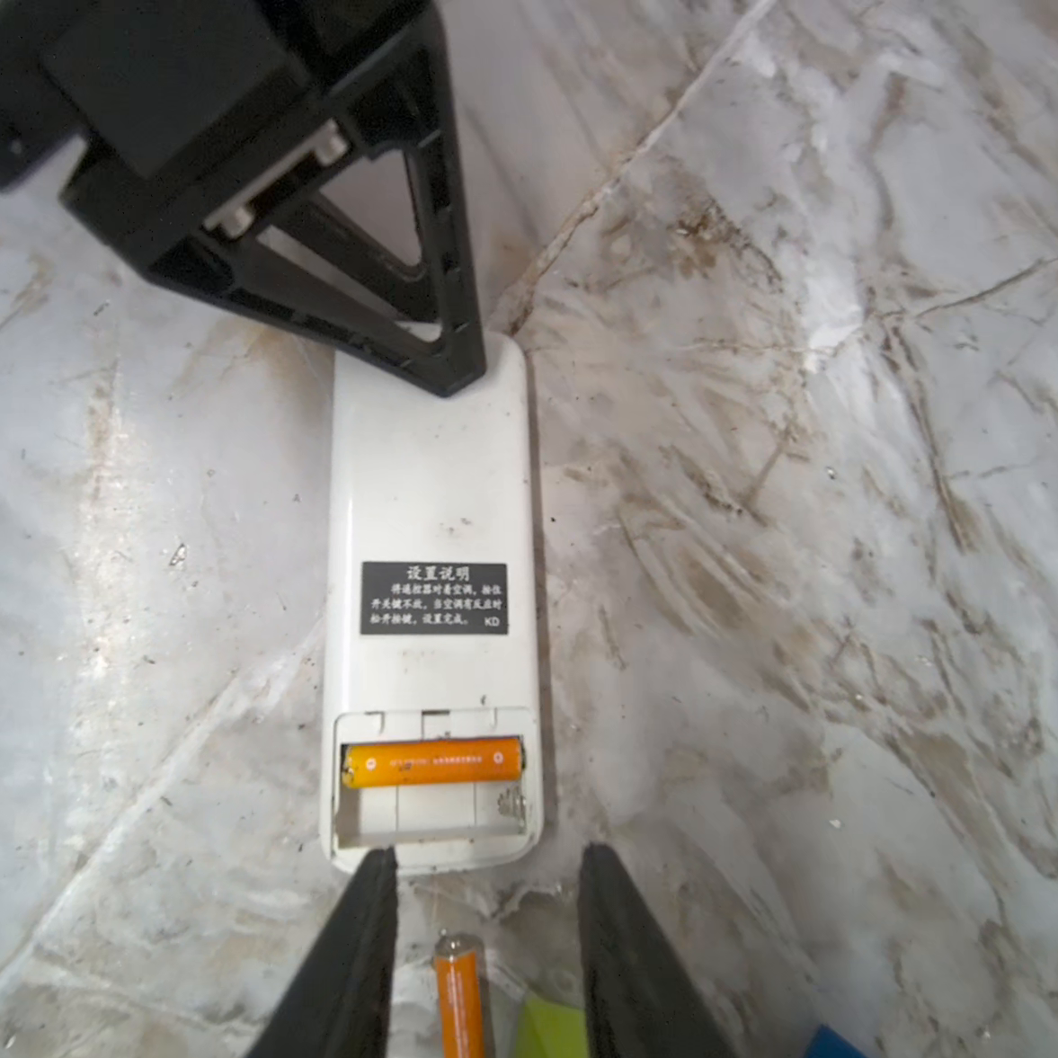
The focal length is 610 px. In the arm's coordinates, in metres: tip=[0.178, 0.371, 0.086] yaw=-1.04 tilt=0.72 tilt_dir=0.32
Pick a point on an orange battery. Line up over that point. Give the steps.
Orange battery: pixel (458, 758)
Spot straight below the gripper: (440, 809)
Offset right in the image ≈ 0.003 m
Offset up in the image ≈ 0.011 m
Image right, in the arm's axes = (cos(yaw), sin(yaw)) = (cos(-1.04), sin(-1.04)) = (0.506, -0.862)
Image up, in the arm's axes = (-sin(yaw), cos(yaw)) = (0.862, 0.506)
Move = offset right × image right + offset up × image up = 0.003 × (0.506, -0.862) + 0.011 × (0.862, 0.506) = (0.011, 0.003) m
New position = tip + move = (0.178, 0.371) + (0.011, 0.003) = (0.189, 0.374) m
Distance to move = √(0.011² + 0.003²) = 0.011 m
Already lined up (within 0.02 m)? 0.011 < 0.02, so yes
